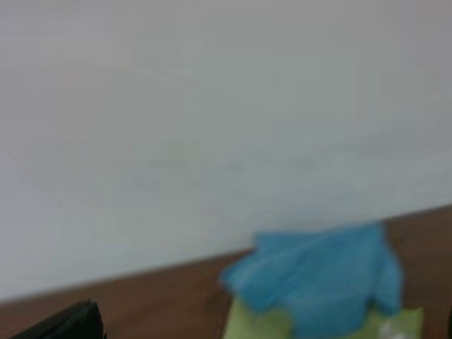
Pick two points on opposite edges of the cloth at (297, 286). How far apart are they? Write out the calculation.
Actual span ≈ 20.4 cm
Endpoints: (232, 292), (402, 277)
Span in the image = sqrt((402 - 232)^2 + (292 - 277)^2) = 171 px
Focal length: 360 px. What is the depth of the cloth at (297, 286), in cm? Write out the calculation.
Distance from the camera = focal length * actual span / span in the image = 360 * 20.4 / 171 = 42.9 cm
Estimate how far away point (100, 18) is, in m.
0.374
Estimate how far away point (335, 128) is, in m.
0.486
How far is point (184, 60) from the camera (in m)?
0.410
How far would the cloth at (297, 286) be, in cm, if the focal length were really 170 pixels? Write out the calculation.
Distance from the camera = focal length * actual span / span in the image = 170 * 20.4 / 171 = 20.3 cm
